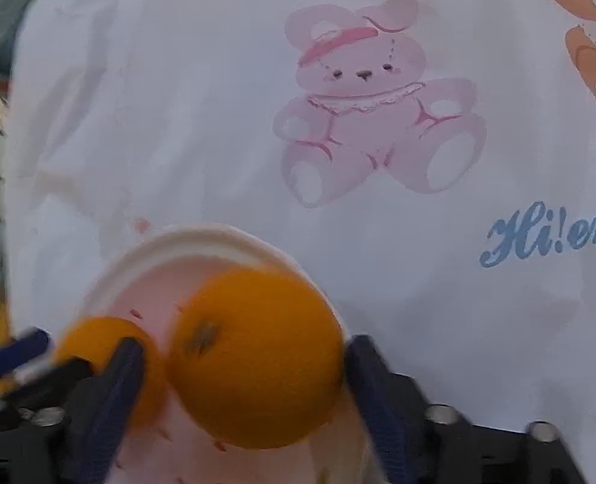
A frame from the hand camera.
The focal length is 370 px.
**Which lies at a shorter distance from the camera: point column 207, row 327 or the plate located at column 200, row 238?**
It's point column 207, row 327.

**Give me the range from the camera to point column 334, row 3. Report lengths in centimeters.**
21.4 centimeters or so.

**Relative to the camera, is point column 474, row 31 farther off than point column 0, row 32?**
no

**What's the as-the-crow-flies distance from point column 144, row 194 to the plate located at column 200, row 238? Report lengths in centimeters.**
Close to 8.2 centimeters.

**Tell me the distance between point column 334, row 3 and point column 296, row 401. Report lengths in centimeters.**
Around 23.7 centimeters.

